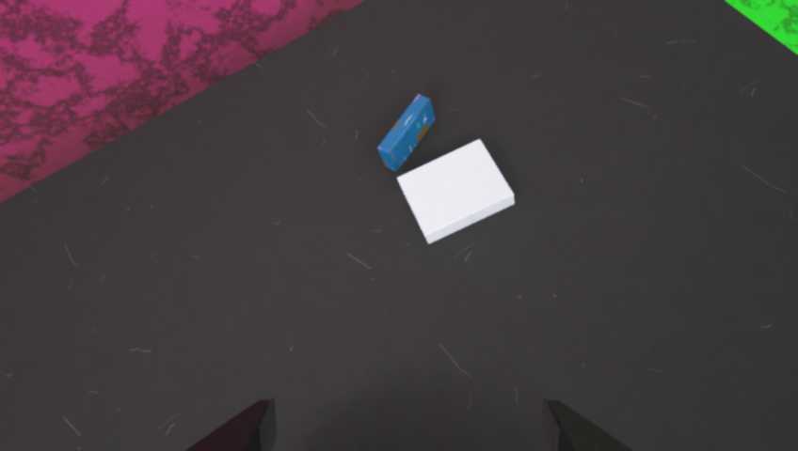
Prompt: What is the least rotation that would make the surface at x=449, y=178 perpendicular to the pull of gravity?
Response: 0 degrees

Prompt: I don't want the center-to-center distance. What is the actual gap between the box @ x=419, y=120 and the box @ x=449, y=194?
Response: 16 mm

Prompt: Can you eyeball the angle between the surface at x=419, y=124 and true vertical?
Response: 0 degrees

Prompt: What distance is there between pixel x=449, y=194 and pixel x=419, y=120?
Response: 76 mm

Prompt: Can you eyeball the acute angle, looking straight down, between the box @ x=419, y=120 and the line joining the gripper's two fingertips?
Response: 55 degrees

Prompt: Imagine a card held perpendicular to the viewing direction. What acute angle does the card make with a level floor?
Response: 28 degrees

